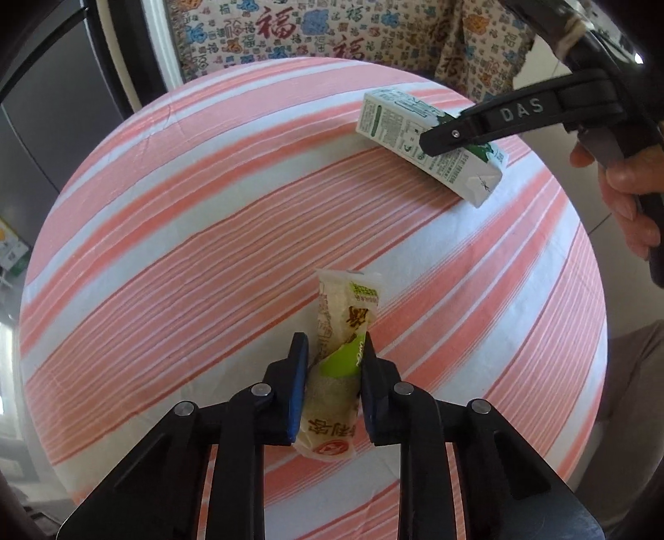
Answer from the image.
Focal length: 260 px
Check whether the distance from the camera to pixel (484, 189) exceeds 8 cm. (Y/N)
Y
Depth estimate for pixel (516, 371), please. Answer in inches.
approximately 4.9 in
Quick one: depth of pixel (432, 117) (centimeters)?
approximately 15.2 cm
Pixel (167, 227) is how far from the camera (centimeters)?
approximately 15.3 cm
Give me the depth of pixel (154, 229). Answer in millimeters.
approximately 152 mm
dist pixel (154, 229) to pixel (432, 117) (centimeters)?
approximately 21.6 cm
